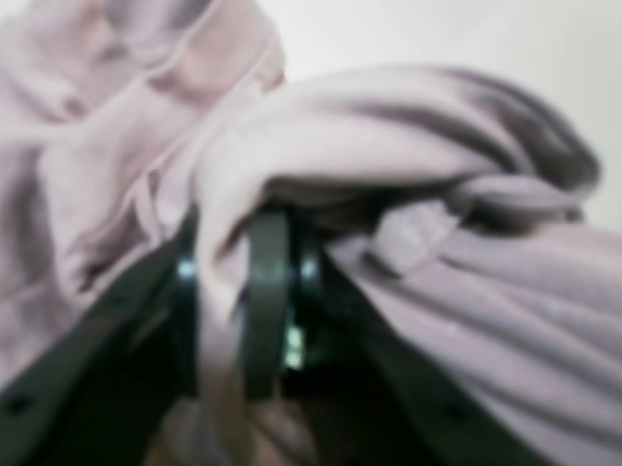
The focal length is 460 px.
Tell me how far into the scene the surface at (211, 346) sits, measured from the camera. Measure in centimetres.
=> Maybe 9.4 centimetres.
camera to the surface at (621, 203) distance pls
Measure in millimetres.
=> Depth: 310 millimetres.
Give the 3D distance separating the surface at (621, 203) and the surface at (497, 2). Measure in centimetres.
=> Roughly 14.7 centimetres in a straight line.
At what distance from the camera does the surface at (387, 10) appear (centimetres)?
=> Roughly 20.8 centimetres from the viewpoint.
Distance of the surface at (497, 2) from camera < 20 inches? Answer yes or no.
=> yes
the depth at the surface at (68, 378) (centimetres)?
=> The camera is 6.2 centimetres from the surface at (68, 378).
